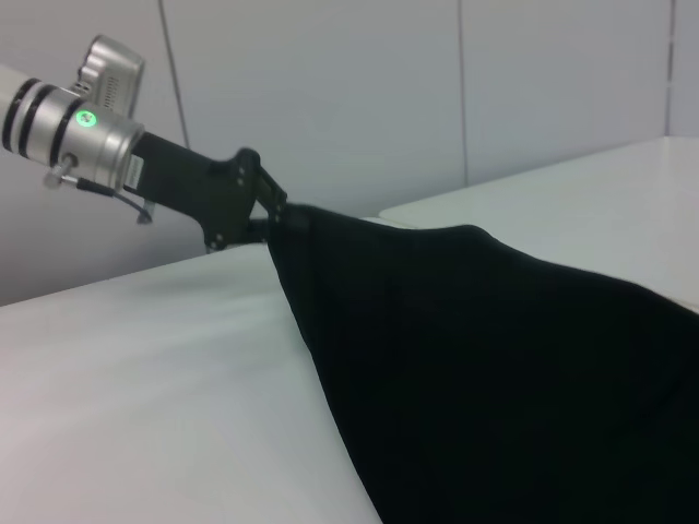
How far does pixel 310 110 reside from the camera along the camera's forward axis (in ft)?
2.787

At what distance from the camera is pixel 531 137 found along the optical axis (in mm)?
1010

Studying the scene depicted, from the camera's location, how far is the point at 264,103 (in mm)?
821

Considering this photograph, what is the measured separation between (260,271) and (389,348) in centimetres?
26.0

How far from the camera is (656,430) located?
1.121ft

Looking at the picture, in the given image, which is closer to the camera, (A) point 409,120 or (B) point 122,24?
(B) point 122,24

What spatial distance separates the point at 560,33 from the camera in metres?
0.981

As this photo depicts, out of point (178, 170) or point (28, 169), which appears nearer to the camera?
point (178, 170)

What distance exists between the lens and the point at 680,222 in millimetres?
680

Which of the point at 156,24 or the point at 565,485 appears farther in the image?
the point at 156,24

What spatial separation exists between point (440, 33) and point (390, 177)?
20.4 centimetres

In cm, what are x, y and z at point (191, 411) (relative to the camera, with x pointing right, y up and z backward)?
(-10.5, -9.4, -42.3)

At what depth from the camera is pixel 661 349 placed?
42.4cm

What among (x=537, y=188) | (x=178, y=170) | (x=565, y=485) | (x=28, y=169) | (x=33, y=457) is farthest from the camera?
(x=537, y=188)

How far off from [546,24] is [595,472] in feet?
2.643

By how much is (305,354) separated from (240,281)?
0.204 m

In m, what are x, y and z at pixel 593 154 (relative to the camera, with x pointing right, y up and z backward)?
(0.381, 0.175, -1.069)

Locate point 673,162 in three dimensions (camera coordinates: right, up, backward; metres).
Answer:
(0.448, 0.144, -0.945)

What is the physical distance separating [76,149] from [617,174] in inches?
28.02

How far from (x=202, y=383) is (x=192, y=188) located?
0.161 meters

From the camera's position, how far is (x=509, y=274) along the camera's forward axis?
0.566m

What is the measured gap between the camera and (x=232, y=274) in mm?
689

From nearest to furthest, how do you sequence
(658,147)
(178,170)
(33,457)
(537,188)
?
1. (33,457)
2. (178,170)
3. (537,188)
4. (658,147)
